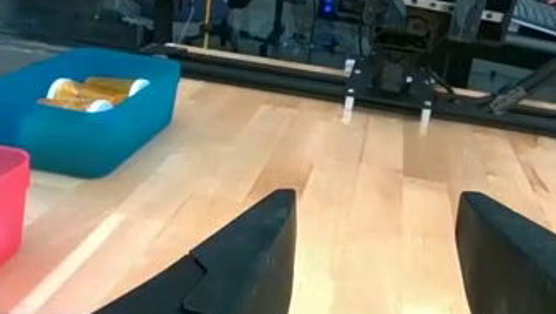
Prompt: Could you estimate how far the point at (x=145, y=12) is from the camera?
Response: 240.5 cm

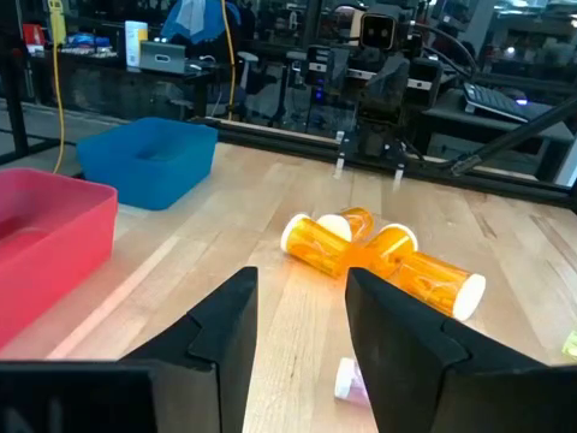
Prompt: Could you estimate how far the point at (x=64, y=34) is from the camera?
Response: 206.0 cm

